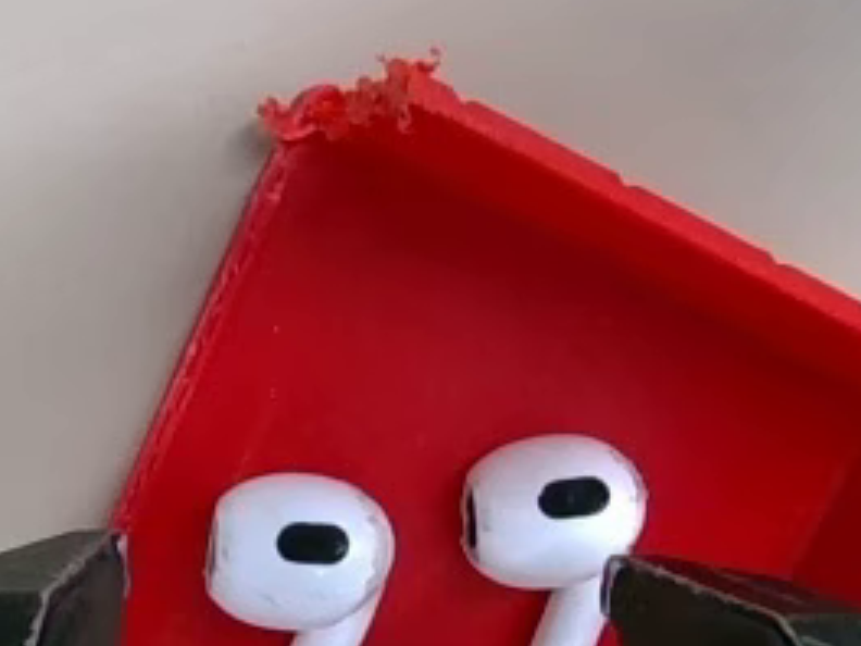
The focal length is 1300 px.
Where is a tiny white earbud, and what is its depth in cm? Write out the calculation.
Pixel: (552, 507)
Edges: (463, 543), (597, 595)
Size in pixels = √((597 − 463)² + (595 − 543)²) = 144 px
Real size ≈ 1.5 cm
Distance = focal length × real size / size in pixels = 1300 × 1.5 / 144 = 13.5 cm
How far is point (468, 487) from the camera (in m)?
0.130
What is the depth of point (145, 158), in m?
0.122
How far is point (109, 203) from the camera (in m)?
0.122
